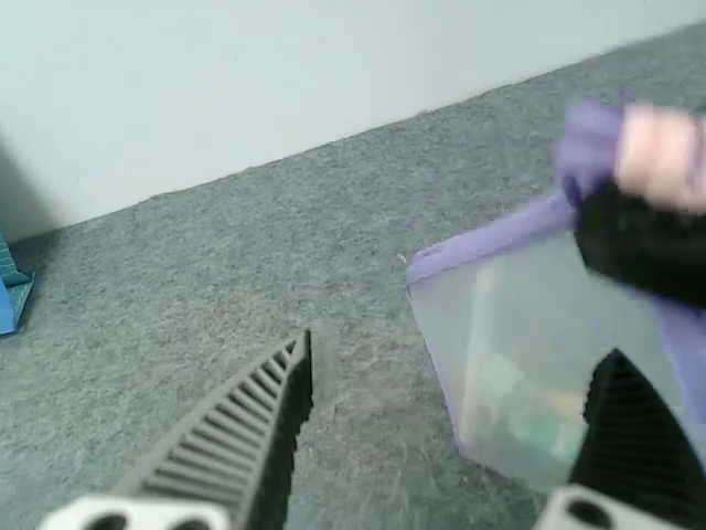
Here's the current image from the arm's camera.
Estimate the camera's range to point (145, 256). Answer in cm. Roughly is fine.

42 centimetres

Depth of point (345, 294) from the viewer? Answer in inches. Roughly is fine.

15 inches

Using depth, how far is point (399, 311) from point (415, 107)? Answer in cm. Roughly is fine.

30 centimetres

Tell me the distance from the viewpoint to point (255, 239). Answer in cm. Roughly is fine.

42 centimetres

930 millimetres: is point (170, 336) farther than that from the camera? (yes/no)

no

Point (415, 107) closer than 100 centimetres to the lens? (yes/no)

yes

